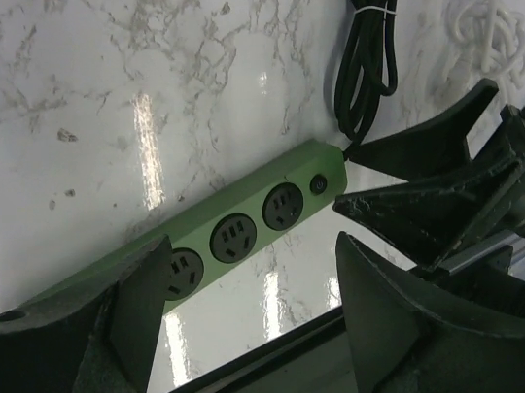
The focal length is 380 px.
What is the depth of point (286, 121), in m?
0.30
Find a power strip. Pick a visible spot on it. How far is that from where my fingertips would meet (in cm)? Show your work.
Where the fingertips would meet: pixel (252, 241), depth ≈ 14.9 cm
Power strip: pixel (249, 213), depth ≈ 26.6 cm
Ahead = object depth - fingertip depth = 26.6 - 14.9 = 11.7 cm
Right of the fingertips ≈ -0.3 cm
Down from the fingertips ≈ -0.4 cm
Total distance = √(ahead² + right² + down²) = √(11.7² + (-0.3)² + (-0.4)²) = 11.7 cm
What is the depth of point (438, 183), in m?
0.24
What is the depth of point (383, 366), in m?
0.09
